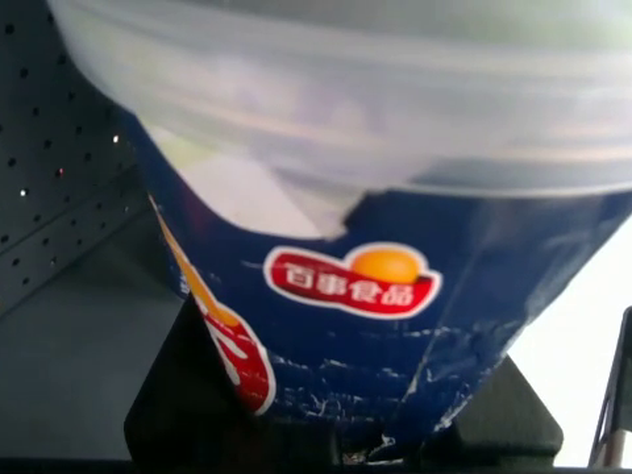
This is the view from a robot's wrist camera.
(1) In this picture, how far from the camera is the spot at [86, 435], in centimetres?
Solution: 26.1 centimetres.
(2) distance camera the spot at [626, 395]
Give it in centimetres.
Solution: 47.9 centimetres.
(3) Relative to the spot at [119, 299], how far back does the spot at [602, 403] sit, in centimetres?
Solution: 16.9 centimetres.
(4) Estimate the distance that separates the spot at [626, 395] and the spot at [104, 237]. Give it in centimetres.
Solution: 54.4 centimetres.
